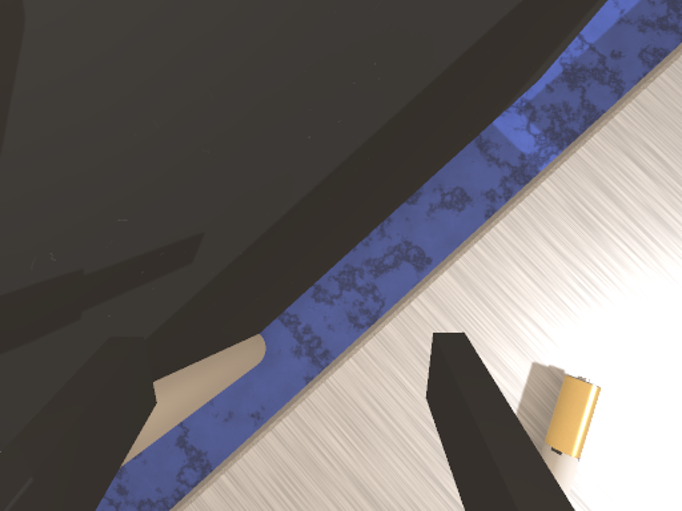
Determine whether the battery at 569,429 is positioned at a distance of less than 0.3m from the camera.
Answer:
Yes.
Looking at this photo, what's the depth of the spot at pixel 592,353 in m?
Answer:
Approximately 0.181m.
Report the depth value at the spot at pixel 85,270. Report lengths in m.
Answer:
Approximately 0.152m.
Ranking the spot at pixel 255,233 and the spot at pixel 331,383 by distance from the camera, which comes out farther?
Answer:
The spot at pixel 255,233.
What's the depth to the spot at pixel 139,124 in m?
Answer:
Approximately 0.111m.
how far is the battery at 569,429 from the spot at pixel 331,383 in real life
Report lengths in m.
Answer:
Approximately 0.107m.
